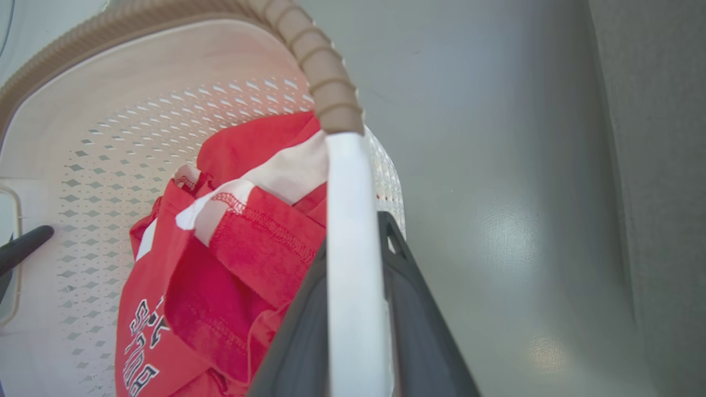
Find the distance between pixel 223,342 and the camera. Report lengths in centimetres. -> 13.4
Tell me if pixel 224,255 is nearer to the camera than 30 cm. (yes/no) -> yes
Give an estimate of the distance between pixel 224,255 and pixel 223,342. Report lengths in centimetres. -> 4.4
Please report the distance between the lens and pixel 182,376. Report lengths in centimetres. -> 14.1
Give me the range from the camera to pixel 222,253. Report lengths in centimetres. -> 13.9
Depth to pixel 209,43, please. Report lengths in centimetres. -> 14.0
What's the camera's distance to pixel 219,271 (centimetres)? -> 14.3
